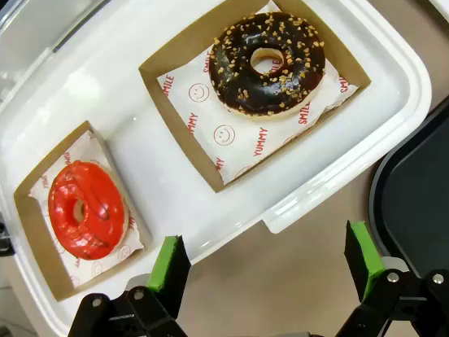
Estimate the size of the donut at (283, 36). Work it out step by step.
Real span ≈ 9.0 cm
Edge pixels: (209, 71), (324, 59)
Span in the image = √((324 − 209)² + (71 − 59)²) = 116 px
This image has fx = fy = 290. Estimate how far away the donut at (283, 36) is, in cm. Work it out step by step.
Distance from the camera = focal length × real span ÷ span in the image = 290 × 9.0 ÷ 116 = 22.5 cm
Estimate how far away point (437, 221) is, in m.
0.211
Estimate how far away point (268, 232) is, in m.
0.235
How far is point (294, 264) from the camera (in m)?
0.228
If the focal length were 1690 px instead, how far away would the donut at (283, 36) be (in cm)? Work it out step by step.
Distance from the camera = focal length × real span ÷ span in the image = 1690 × 9.0 ÷ 116 = 131.1 cm
